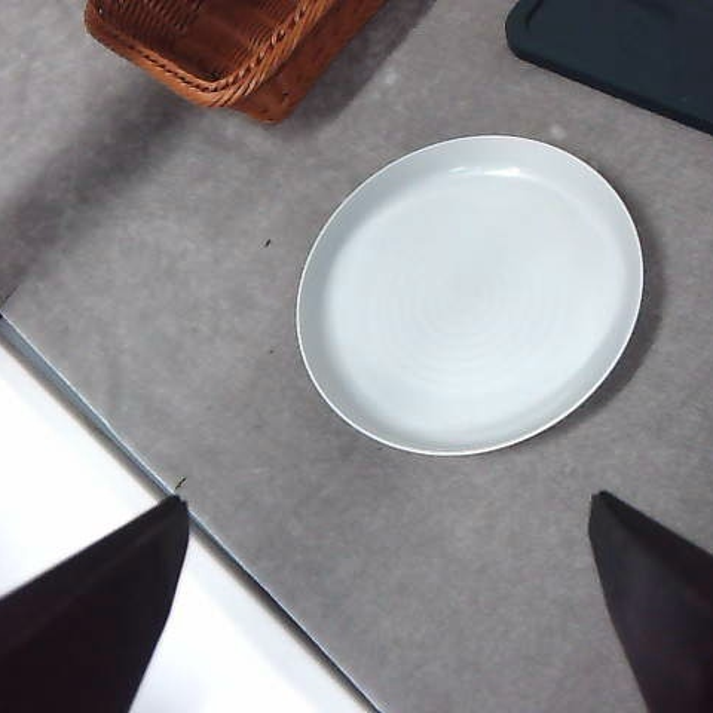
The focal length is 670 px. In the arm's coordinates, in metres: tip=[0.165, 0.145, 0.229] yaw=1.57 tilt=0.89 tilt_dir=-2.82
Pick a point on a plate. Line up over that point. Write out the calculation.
Plate: at (471, 285)
Going straight down, the gripper lands at: (557, 614)
Offset right in the image ~ -0.027 m
Offset up in the image ~ 0.167 m
Image right, in the arm's axes = (cos(yaw), sin(yaw)) = (cos(1.57), sin(1.57)) = (0.001, 1.000)
Image up, in the arm's axes = (-sin(yaw), cos(yaw)) = (-1.000, 0.001)
Move = offset right * image right + offset up * image up = -0.027 * (0.001, 1.000) + 0.167 * (-1.000, 0.001) = (-0.167, -0.027) m
Target = tip + move = (0.165, 0.145) + (-0.167, -0.027) = (-0.002, 0.118) m
Length of the move = sqrt((-0.167)**2 + (-0.027)**2) = 0.169 m
Lined up to begin with (within 0.02 m)? 0.169 >= 0.02, so no
